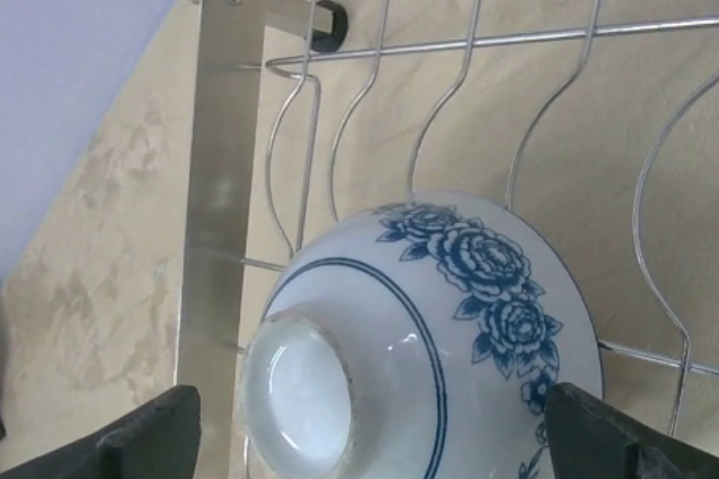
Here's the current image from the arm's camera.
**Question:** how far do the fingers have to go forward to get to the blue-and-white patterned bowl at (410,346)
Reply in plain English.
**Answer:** Along the tool axis, the blue-and-white patterned bowl at (410,346) sits beyond the tool tip by 0.010 m.

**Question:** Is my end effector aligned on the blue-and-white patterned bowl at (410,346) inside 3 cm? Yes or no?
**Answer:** Yes

